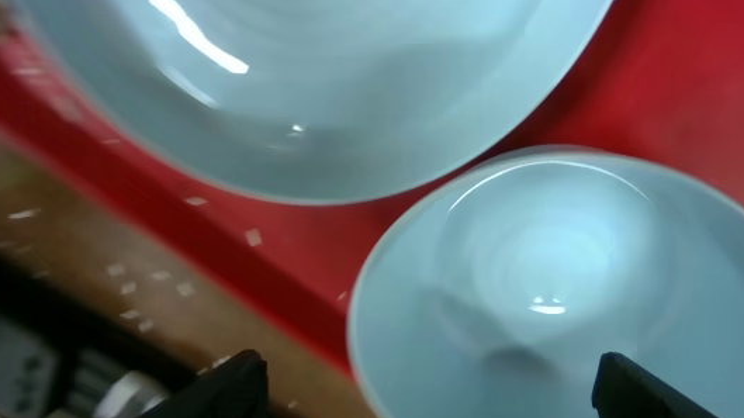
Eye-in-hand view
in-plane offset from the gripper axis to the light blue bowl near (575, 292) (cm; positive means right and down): [5.5, 3.1]
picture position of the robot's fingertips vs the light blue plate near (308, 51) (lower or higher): lower
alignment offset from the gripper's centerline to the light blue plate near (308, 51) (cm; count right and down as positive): [-4.1, -5.5]
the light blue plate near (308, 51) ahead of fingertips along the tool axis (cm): 8.7
